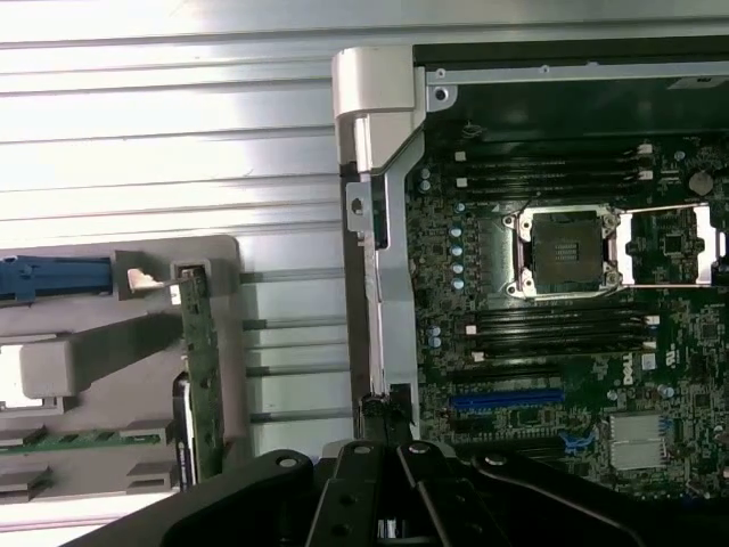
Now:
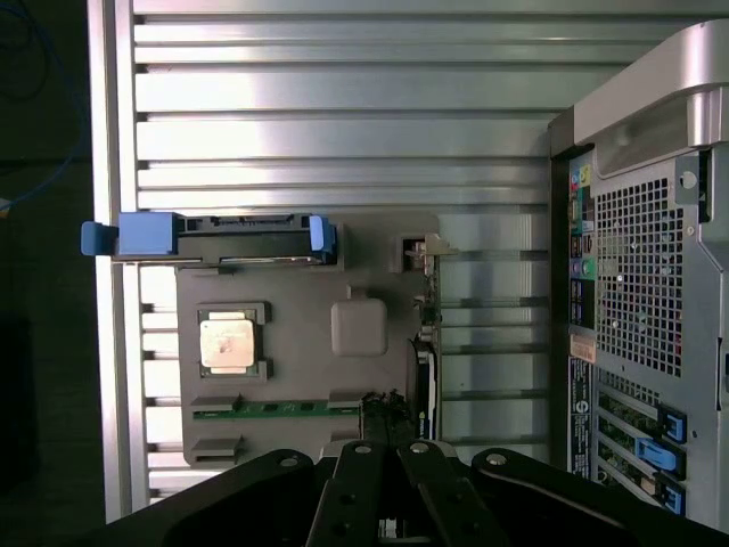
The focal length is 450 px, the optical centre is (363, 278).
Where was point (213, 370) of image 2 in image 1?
[8, 404]
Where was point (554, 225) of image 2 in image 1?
[345, 242]
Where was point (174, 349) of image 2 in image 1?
out of view
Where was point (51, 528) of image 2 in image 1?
out of view
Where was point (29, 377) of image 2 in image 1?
out of view
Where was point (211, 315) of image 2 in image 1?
[2, 348]
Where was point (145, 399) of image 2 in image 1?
out of view
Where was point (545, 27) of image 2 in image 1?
[335, 42]
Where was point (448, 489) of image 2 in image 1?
on the gripper
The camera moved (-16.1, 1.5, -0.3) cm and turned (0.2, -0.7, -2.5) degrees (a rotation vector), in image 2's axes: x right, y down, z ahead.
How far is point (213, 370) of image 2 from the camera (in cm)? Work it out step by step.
Match in image 1: (8, 404)
Lens distortion: small
Without the rotation = (8, 404) rotated by (-0.2, 0.7, 2.5) degrees = (11, 389)
Parallax in x = 11 − 213 = -202 px
Pixels from centre = 11 − 363 = -352 px
Depth = (focal length × move right − pixels from centre × move ahead) ÷ parallax = (450 × (-16.1) − (-352) × (-0.3)) ÷ (-202) = (-7245 − 105.6) ÷ (-202) = -7350.6 ÷ (-202) = 36.4 cm
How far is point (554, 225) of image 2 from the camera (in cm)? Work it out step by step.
Match in image 1: (345, 242)
Lens distortion: small
Without the rotation = (345, 242) rotated by (-0.2, 0.7, 2.5) degrees = (352, 243)
Parallax in x = 352 − 554 = -202 px
Pixels from centre = 352 − 363 = -11 px
Depth = (focal length × move right − pixels from centre × move ahead) ÷ parallax = (450 × (-16.1) − (-11) × (-0.3)) ÷ (-202) = (-7245 − 3.3) ÷ (-202) = -7248.3 ÷ (-202) = 35.9 cm
